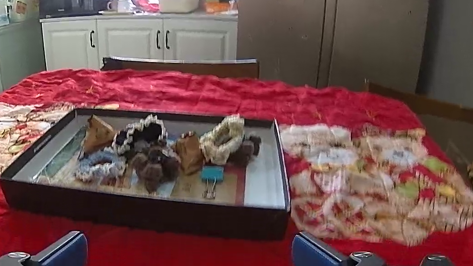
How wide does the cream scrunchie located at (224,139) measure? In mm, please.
64 mm
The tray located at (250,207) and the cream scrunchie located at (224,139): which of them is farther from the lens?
the cream scrunchie
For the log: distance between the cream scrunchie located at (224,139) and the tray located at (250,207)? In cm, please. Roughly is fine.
15 cm
